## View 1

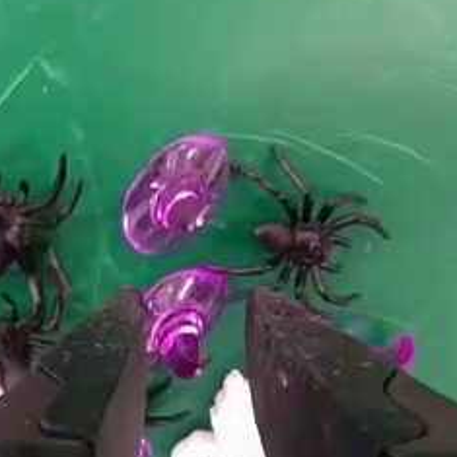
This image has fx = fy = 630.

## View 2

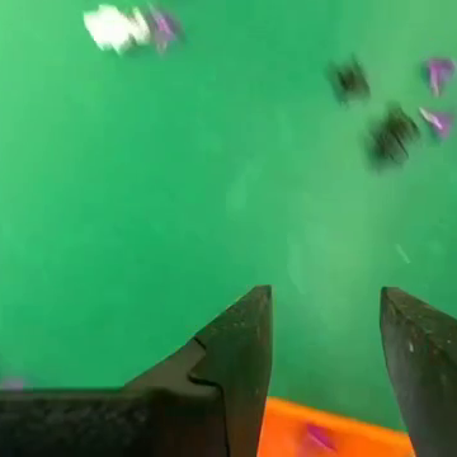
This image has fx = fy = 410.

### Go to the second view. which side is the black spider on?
right

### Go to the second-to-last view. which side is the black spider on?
right

